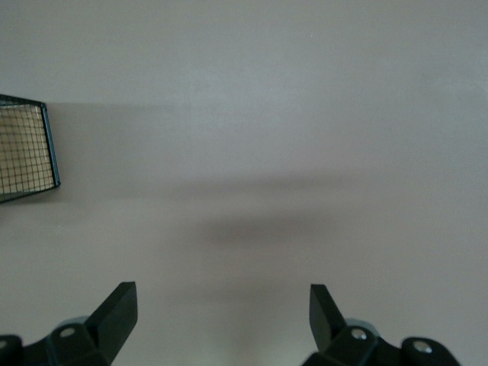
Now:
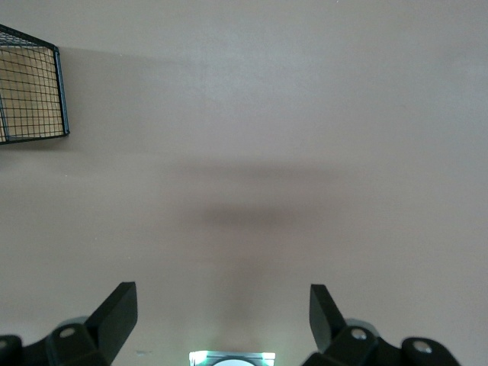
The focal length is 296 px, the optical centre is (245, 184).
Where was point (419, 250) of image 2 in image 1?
[424, 271]
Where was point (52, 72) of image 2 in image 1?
[40, 127]
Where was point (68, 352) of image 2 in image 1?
on the gripper
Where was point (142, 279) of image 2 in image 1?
[143, 325]
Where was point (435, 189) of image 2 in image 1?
[432, 208]
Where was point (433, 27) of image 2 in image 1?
[407, 51]
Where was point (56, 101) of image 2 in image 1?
[45, 155]
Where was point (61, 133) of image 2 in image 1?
[51, 185]
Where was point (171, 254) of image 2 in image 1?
[170, 297]
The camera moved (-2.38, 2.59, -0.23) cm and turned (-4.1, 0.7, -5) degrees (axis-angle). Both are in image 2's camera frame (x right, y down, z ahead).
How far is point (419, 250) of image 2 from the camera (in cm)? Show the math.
In image 1: (424, 271)
Lens distortion: small
With the camera's turn undone = (424, 271) rotated by (4.1, -0.7, 5) degrees = (409, 263)
Parallax in y = 263 - 250 = 13 px
Pixels from centre = 263 - 184 = 79 px
Depth = (focal length × move down - pixels from centre × move ahead) / parallax = (296 × 2.59 - 79 × (-0.23)) / 13 = (766.64 - (-18.17)) / 13 = 784.81 / 13 = 60.4 cm
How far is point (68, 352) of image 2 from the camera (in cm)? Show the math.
In image 1: it moves with the camera, so can't triangulate
Depth ≈ 9.6 cm
